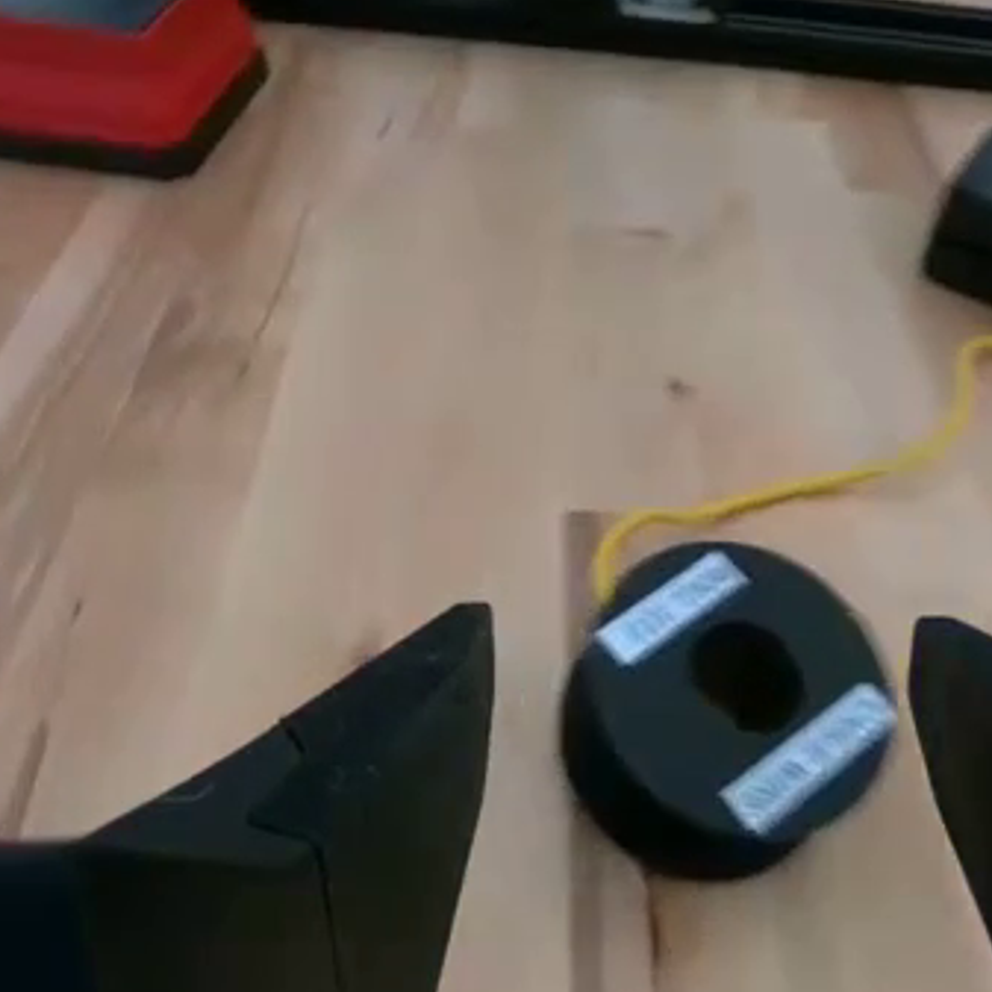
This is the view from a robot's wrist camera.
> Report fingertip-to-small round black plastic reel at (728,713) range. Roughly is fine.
~104 mm
